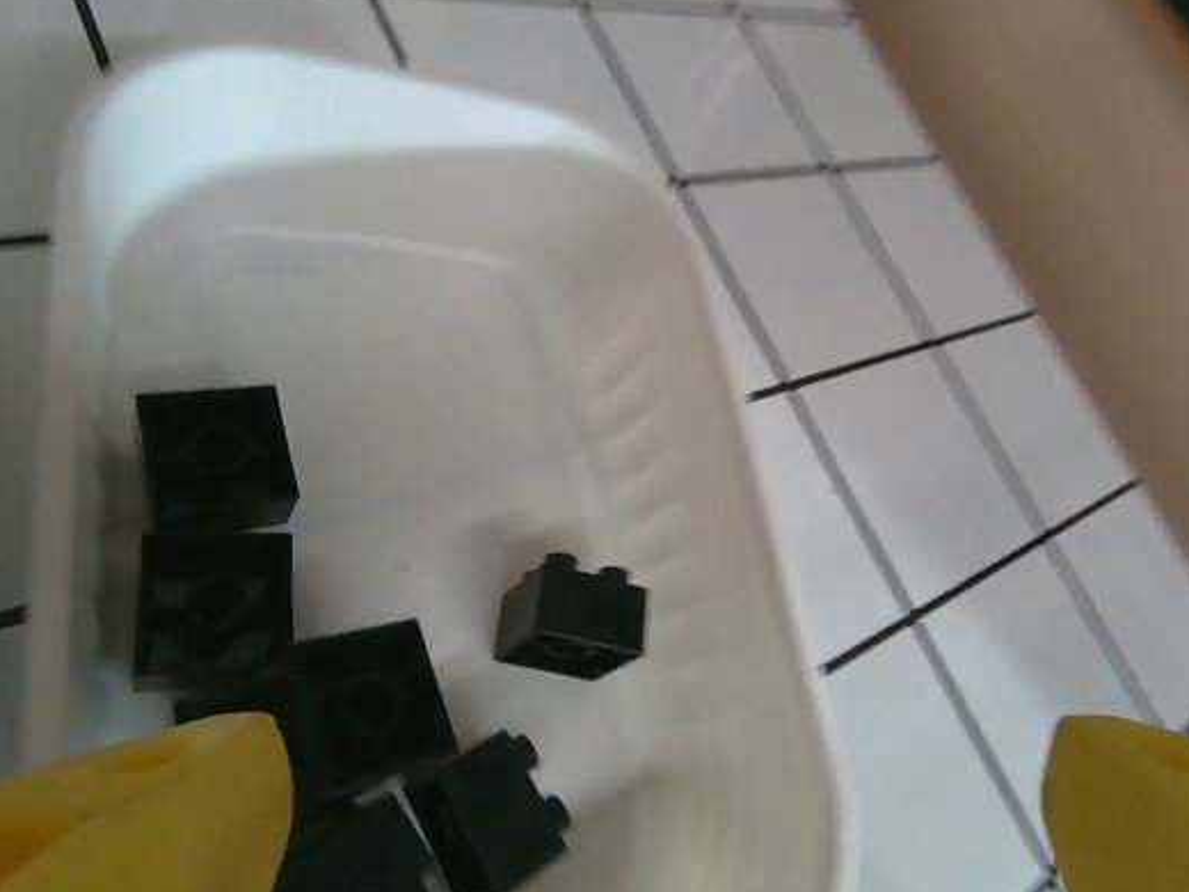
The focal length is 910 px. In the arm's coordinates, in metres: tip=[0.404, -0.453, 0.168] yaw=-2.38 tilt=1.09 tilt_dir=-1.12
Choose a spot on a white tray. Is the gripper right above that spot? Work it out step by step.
White tray: at (700, 472)
Where the gripper would land: (359, 866)
Offset right in the picture ~ 0.077 m
Offset up in the picture ~ 0.105 m
Picture right, in the arm's axes = (cos(yaw), sin(yaw)) = (cos(-2.38), sin(-2.38)) = (-0.724, -0.690)
Picture up, in the arm's axes = (-sin(yaw), cos(yaw)) = (0.690, -0.724)
Move = offset right * picture right + offset up * picture up = 0.077 * (-0.724, -0.690) + 0.105 * (0.690, -0.724) = (0.017, -0.129) m
Goal = tip + move = (0.404, -0.453) + (0.017, -0.129) = (0.421, -0.582) m
Length of the move = sqrt(0.017**2 + (-0.129)**2) = 0.130 m
Lined up (within 0.02 m)? 0.130 >= 0.02, so no
